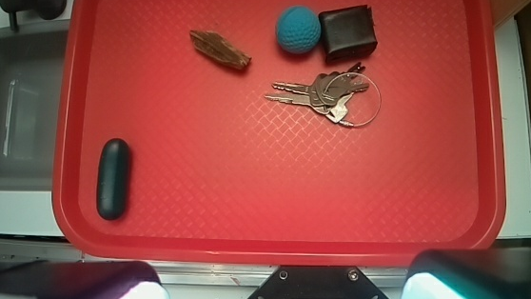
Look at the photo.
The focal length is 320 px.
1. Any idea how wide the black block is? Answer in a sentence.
The black block is roughly 47 mm across.
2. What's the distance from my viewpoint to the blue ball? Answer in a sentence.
The estimated depth of the blue ball from the camera is 269 mm.
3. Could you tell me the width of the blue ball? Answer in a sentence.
The width of the blue ball is 40 mm.
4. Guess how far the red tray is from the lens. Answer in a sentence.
The red tray has a depth from the camera of 284 mm.
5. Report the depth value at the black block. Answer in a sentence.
Relative to the camera, the black block sits at a depth of 279 mm.
